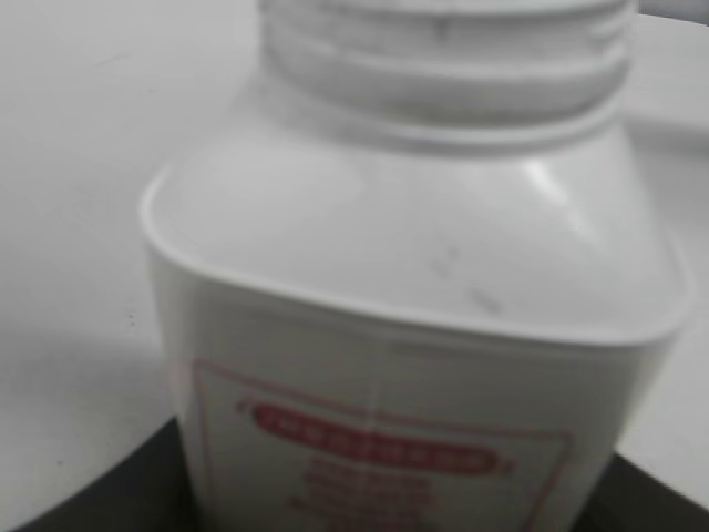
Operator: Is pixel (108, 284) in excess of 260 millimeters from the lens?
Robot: No.
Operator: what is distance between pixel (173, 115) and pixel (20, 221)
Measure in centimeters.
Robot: Close to 9.0 centimeters.
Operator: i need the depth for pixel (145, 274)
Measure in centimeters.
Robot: It's about 19.1 centimeters away.
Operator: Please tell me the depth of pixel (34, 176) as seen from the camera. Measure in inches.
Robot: Maybe 8.5 inches.
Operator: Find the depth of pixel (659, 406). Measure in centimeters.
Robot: 17.4 centimeters from the camera.
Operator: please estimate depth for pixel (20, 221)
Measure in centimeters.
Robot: Approximately 20.0 centimeters.
